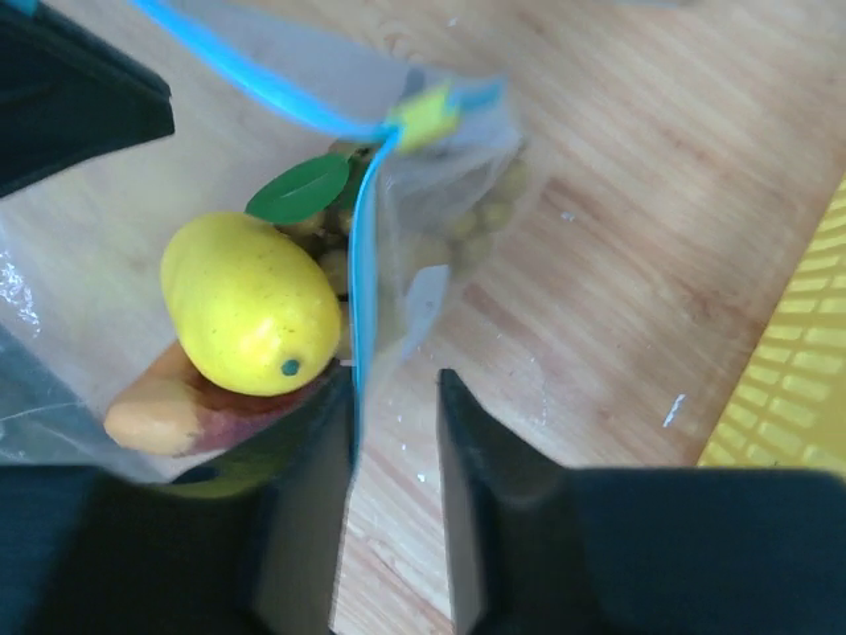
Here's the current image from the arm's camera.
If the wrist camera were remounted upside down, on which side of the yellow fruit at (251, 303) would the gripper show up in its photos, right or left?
left

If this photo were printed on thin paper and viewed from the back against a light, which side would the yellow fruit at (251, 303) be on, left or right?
right

